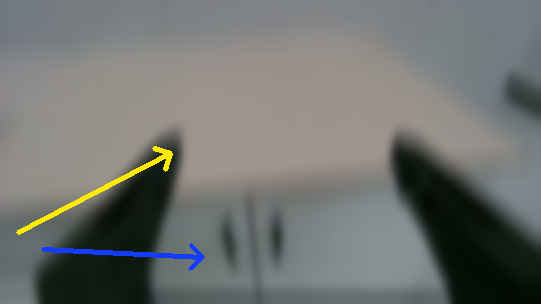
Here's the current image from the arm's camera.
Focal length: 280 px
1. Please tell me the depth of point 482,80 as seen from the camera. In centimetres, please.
Somewhere near 110.9cm.
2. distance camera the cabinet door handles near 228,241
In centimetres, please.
I'd estimate 46.9cm.
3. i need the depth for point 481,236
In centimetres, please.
Close to 7.1cm.
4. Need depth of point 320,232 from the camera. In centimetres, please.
Roughly 50.1cm.
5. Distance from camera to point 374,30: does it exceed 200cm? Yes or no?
no
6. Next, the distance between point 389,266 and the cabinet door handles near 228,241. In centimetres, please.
37.0cm or so.
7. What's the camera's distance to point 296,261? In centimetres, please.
56.4cm from the camera.
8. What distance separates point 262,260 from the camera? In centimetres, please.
Around 55.0cm.
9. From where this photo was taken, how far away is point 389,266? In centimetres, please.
Estimated at 60.5cm.
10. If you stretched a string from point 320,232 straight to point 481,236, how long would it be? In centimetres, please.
approx 44.9cm
